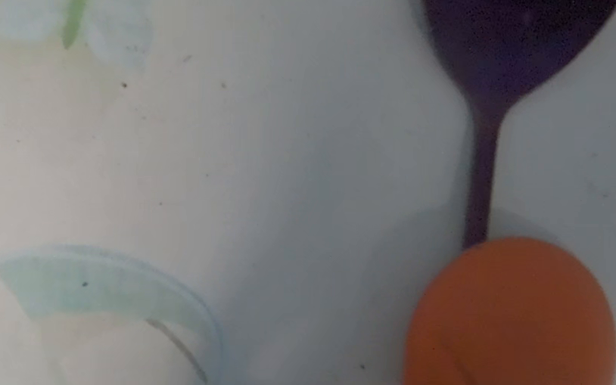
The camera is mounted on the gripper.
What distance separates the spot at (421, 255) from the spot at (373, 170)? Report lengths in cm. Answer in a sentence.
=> The actual distance between the spot at (421, 255) and the spot at (373, 170) is close to 2.0 cm.
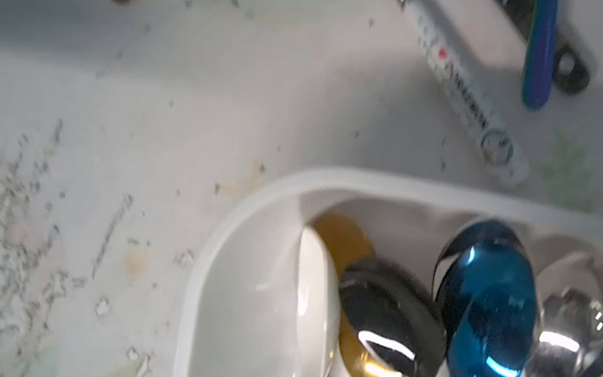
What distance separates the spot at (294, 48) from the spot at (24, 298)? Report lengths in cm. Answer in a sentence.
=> The actual distance between the spot at (294, 48) and the spot at (24, 298) is close to 17.6 cm.
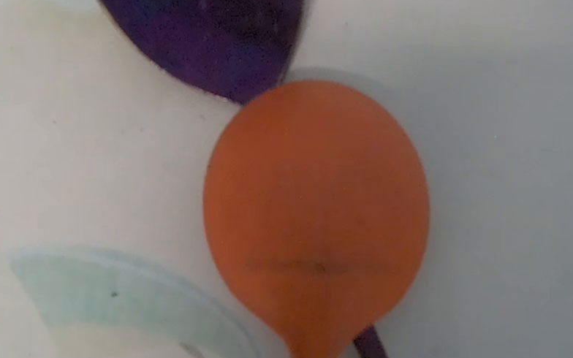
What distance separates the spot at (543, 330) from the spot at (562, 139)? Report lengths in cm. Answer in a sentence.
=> The actual distance between the spot at (543, 330) and the spot at (562, 139) is close to 3.4 cm.
